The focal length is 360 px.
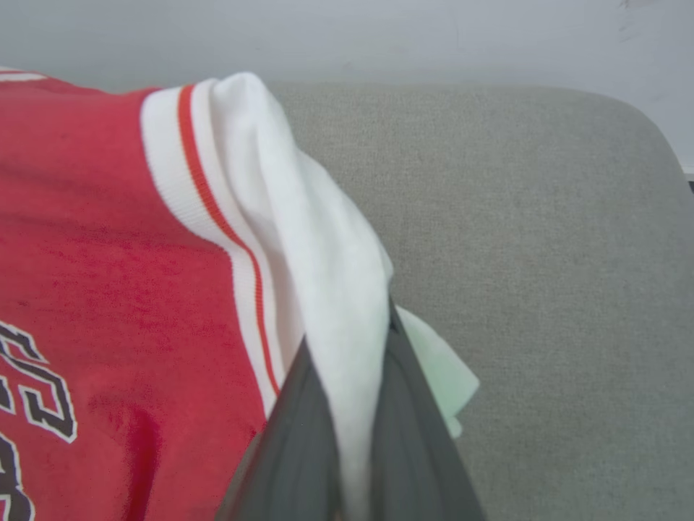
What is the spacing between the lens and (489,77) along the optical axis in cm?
49.3

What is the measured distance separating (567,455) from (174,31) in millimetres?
636

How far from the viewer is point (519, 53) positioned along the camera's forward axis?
0.46 meters

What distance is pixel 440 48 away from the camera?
464 millimetres

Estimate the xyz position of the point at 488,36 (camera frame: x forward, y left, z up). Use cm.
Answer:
(44.2, -18.1, 28.8)

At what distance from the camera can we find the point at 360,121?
333 millimetres

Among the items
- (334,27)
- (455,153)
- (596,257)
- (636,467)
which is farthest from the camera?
(334,27)

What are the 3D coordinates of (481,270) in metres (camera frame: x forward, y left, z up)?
(0.264, -0.101, -0.008)

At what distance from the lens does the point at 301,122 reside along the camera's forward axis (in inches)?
13.17

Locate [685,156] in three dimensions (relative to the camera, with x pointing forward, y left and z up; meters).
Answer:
(0.574, -0.581, 0.178)

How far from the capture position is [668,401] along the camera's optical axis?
0.23 m

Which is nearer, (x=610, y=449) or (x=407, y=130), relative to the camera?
(x=610, y=449)

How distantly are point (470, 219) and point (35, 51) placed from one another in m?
0.69

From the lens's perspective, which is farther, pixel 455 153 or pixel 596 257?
pixel 455 153

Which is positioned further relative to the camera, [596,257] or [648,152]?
[648,152]

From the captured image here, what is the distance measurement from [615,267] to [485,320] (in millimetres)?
117

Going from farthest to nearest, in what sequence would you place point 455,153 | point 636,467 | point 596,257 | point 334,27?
1. point 334,27
2. point 455,153
3. point 596,257
4. point 636,467

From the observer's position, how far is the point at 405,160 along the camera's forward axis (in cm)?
30.8

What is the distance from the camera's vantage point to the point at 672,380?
23.5cm

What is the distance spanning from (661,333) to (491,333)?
128 millimetres

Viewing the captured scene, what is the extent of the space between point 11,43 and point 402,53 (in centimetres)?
59.2

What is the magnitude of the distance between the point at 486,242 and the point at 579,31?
0.36 m

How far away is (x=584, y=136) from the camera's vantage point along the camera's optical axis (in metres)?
0.33
